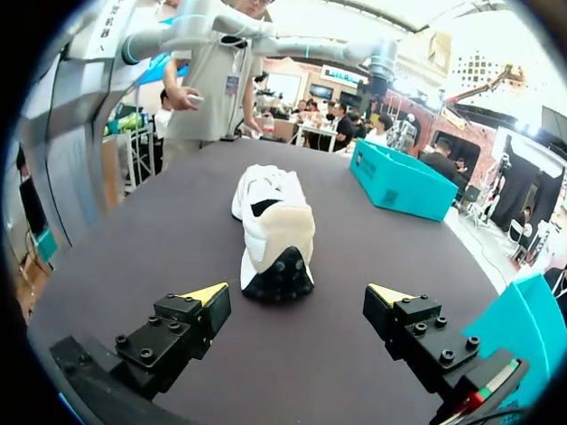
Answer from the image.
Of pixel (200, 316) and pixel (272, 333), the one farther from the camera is pixel (272, 333).
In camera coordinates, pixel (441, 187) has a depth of 43 cm.
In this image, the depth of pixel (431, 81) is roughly 371 cm.
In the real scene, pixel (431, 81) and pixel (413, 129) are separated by 261 cm, point to point.
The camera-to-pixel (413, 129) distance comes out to 384 cm.
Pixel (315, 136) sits 271 cm from the camera.
